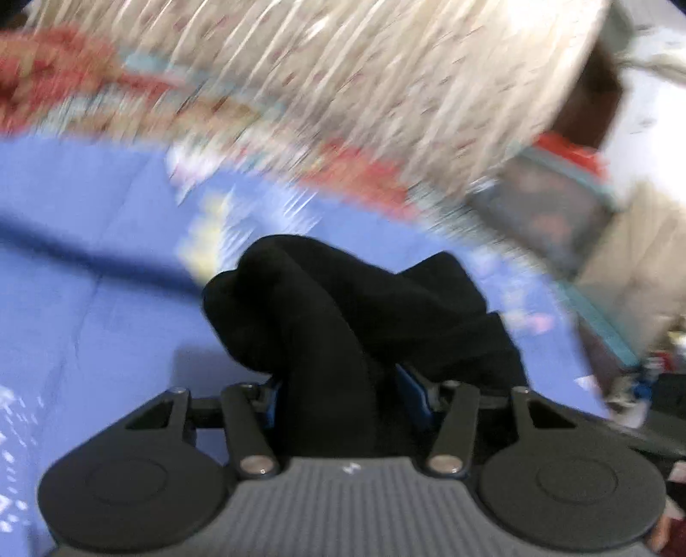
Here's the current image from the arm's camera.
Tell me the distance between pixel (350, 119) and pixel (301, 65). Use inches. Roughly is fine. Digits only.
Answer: 11
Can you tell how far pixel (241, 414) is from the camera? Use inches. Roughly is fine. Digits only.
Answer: 3
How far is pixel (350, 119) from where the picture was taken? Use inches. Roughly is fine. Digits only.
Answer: 41
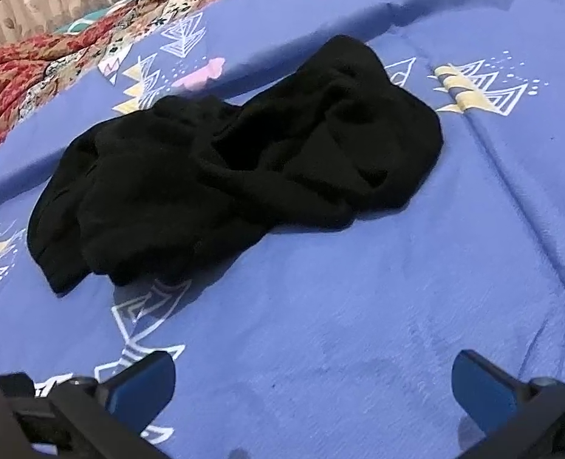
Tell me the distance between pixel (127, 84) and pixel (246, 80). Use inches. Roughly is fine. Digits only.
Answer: 8
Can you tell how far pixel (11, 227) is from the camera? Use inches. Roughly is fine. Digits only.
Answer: 23
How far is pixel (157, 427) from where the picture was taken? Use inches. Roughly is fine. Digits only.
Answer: 9
